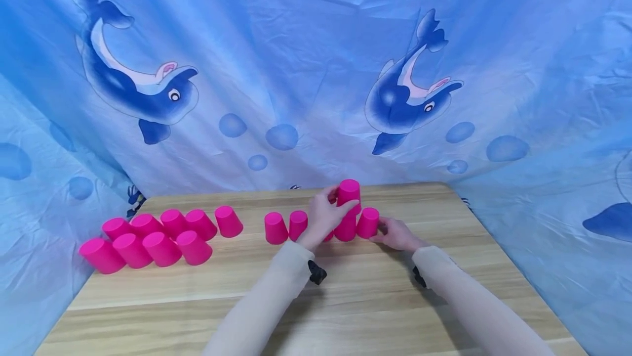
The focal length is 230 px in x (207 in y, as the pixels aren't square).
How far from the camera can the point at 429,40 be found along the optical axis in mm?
458

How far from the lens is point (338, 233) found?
60.8cm

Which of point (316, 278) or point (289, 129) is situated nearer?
point (316, 278)

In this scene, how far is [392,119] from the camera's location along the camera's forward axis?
58.8cm

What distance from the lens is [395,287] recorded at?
51.7cm

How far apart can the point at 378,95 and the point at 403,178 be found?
0.35 meters

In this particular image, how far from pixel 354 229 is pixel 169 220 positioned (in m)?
0.46

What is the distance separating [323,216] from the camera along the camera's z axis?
0.43 meters

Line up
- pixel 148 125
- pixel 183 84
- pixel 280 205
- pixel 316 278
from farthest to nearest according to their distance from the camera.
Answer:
pixel 280 205 > pixel 148 125 > pixel 183 84 > pixel 316 278

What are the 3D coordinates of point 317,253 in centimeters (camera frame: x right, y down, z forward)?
(-1.0, 20.9, 57.1)

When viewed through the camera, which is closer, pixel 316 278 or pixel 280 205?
pixel 316 278

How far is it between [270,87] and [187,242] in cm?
42.7

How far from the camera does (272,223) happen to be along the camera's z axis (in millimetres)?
551

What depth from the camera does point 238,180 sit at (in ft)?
2.39

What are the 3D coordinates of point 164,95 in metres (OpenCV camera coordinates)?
(-0.354, -0.207, 0.516)

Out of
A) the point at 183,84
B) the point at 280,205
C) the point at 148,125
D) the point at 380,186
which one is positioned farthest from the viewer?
the point at 380,186

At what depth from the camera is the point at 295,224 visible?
0.58 metres

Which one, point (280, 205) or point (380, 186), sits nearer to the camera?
point (280, 205)

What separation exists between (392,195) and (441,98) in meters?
0.35

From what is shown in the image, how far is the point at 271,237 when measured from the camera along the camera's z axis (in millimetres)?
585

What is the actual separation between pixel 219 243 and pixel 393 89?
60.7 centimetres

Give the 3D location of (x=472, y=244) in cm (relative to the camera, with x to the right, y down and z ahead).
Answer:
(40.0, 19.8, 60.8)

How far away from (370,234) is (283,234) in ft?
0.75
